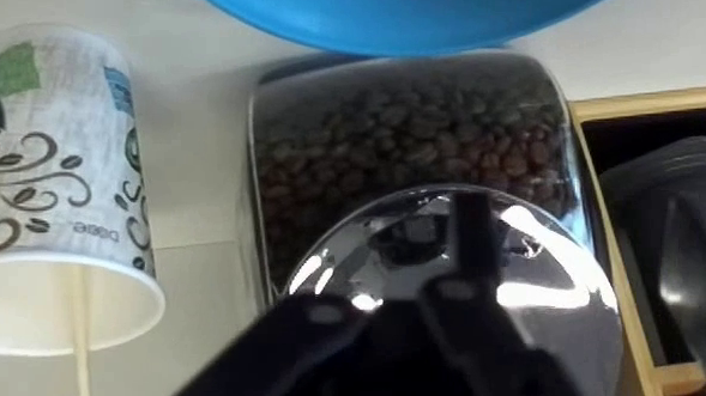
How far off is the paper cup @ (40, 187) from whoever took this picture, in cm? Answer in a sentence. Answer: The distance from the camera to the paper cup @ (40, 187) is 32.7 cm.
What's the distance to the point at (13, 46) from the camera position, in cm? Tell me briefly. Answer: The point at (13, 46) is at a depth of 36.3 cm.
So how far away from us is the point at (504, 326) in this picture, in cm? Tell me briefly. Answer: The point at (504, 326) is at a depth of 11.4 cm.
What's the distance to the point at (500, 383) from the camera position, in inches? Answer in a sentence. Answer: In this image, the depth of the point at (500, 383) is roughly 3.8 in.
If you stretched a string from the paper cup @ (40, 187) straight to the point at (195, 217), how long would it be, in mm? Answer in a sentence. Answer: A straight line from the paper cup @ (40, 187) to the point at (195, 217) would be 192 mm long.
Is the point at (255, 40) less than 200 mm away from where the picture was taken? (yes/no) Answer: No
